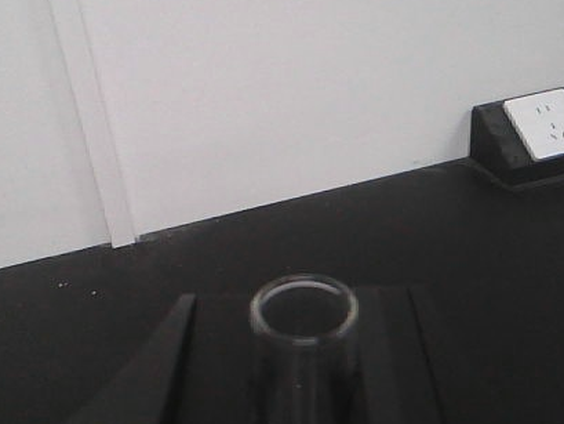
Compare the depth of the spot at 221,69 and the spot at 436,141; which is closer to the camera?
1. the spot at 436,141
2. the spot at 221,69
2. the spot at 221,69

Please determine whether the spot at 108,73 is closer to the camera than the spot at 408,297.
1. No
2. Yes
1. No

distance the spot at 408,297 and the spot at 221,69
1. 621mm
2. 390mm
1. 621mm

What depth would a depth sensor at the camera report for the spot at 226,3?
1. 312mm
2. 676mm
2. 676mm

